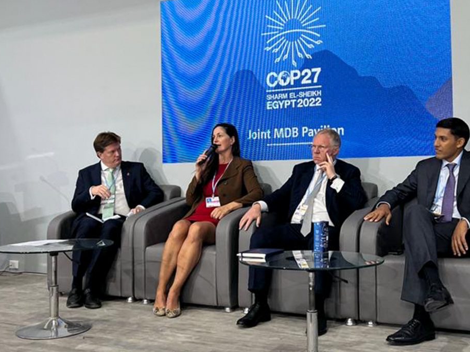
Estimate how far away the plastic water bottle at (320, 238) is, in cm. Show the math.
Endpoints: (320, 220), (321, 252)
True span ≈ 16.1 cm
Apparent span = √((321 - 320)² + (252 - 220)²) = 32 px
Focal length ≈ 560 px
Distance from the camera = focal length × true span / apparent span = 560 × 16.1 / 32 = 281.8 cm
